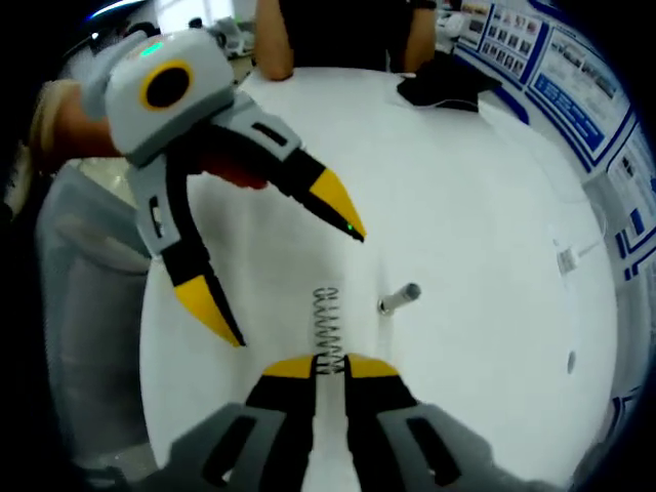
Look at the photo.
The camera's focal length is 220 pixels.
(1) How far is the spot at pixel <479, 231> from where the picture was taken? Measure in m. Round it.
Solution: 0.21 m.
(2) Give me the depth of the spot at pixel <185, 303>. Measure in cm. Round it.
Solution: 10 cm.
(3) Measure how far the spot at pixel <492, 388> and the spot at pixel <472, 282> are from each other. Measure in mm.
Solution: 122 mm.
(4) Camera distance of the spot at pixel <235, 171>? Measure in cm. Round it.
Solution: 14 cm.
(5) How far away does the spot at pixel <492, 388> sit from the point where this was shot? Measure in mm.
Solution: 143 mm.
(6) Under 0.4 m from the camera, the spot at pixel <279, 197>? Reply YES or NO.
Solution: YES.
